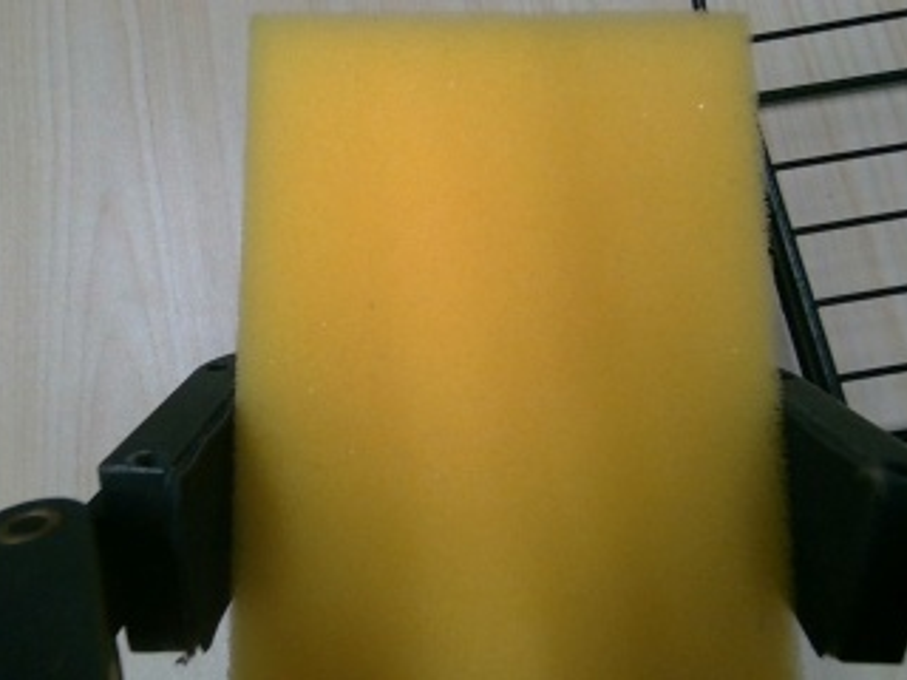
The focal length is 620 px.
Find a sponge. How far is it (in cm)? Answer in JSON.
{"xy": [508, 352], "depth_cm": 6.7}
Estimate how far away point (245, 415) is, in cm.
6.9
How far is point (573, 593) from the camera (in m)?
0.065
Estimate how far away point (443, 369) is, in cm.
6.7
